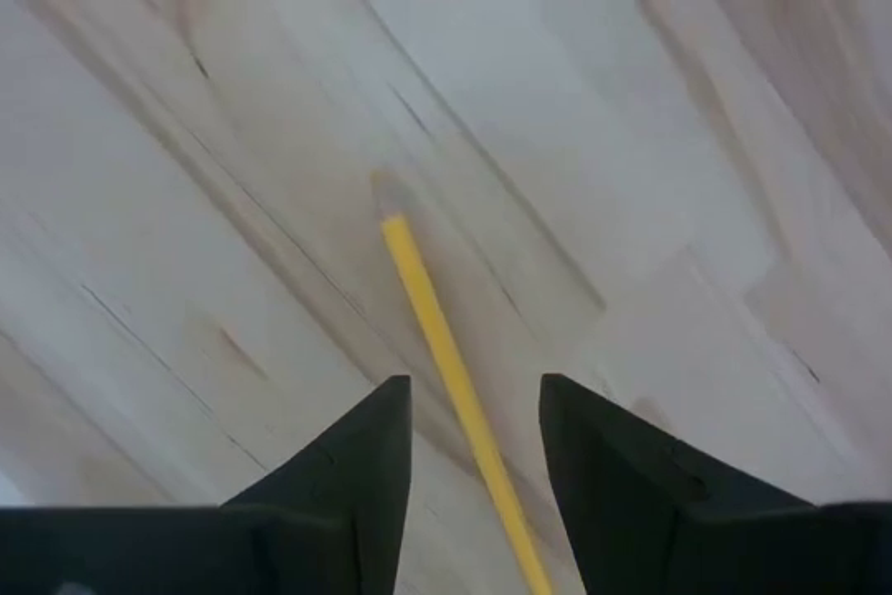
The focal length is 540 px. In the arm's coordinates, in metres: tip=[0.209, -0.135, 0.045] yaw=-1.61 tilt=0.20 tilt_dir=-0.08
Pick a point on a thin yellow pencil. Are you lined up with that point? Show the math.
Thin yellow pencil: pixel (448, 367)
Spot straight below the gripper: (455, 327)
Error right in the image ≈ -0.002 m
Error up in the image ≈ -0.012 m
Image right, in the arm's axes = (cos(yaw), sin(yaw)) = (cos(-1.61), sin(-1.61)) = (-0.039, -0.999)
Image up, in the arm's axes = (-sin(yaw), cos(yaw)) = (0.999, -0.039)
Move = error right × image right + error up × image up = -0.002 × (-0.039, -0.999) + (-0.012) × (0.999, -0.039) = (-0.012, 0.002) m
New position = tip + move = (0.209, -0.135) + (-0.012, 0.002) = (0.197, -0.133) m
Distance to move = √((-0.012)² + 0.002²) = 0.012 m
Lined up (within 0.02 m)? 0.012 < 0.02, so yes
